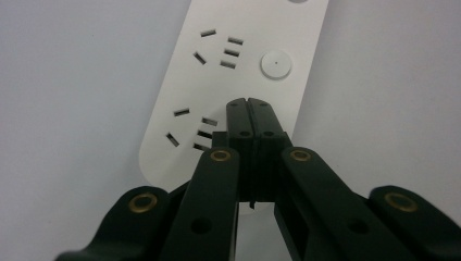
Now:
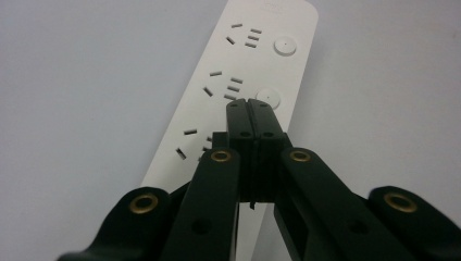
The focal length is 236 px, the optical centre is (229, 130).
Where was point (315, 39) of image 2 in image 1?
out of view
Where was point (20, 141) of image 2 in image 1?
[20, 65]
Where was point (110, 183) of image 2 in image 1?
[124, 103]
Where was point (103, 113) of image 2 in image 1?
[105, 29]
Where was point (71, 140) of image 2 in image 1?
[75, 61]
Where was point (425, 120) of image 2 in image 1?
out of view
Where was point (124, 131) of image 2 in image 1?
[131, 47]
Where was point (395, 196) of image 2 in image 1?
on the gripper
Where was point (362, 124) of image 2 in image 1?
[403, 24]
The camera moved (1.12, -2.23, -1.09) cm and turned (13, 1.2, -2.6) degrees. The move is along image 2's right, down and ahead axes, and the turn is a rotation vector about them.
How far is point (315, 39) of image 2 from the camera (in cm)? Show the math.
Same point in image 1: out of view, so can't triangulate
Estimated depth ~ 19.9 cm
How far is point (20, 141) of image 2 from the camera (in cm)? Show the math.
Same point in image 1: (20, 65)
Lens distortion: small
Without the rotation = (20, 65) rotated by (-13, -1.2, 2.6) degrees = (22, 110)
Parallax in y = 110 - 141 = -31 px
Pixels from centre = 110 - 130 = -20 px
Depth = (focal length * move down - pixels from centre * move ahead) / parallax = (236 * (-2.23) - (-20) * (-1.09)) / (-31) = (-526.28 - 21.8) / (-31) = -548.08 / (-31) = 17.7 cm
